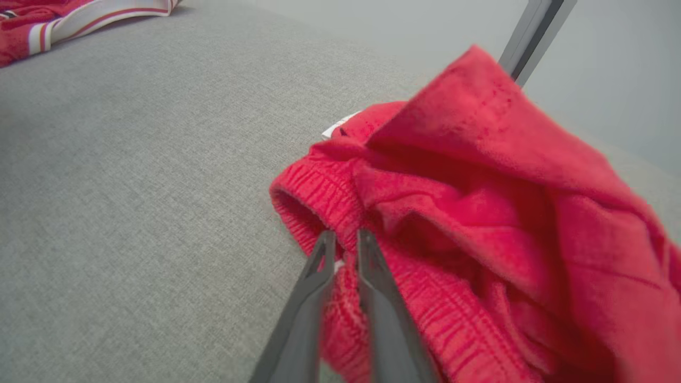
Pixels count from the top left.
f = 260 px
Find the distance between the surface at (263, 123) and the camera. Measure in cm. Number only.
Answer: 19.1
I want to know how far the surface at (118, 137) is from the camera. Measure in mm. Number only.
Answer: 176
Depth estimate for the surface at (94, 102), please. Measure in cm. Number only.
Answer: 19.7
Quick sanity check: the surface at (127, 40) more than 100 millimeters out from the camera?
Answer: yes
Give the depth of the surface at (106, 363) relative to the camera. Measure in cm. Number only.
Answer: 10.8
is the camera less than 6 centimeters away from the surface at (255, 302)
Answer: no
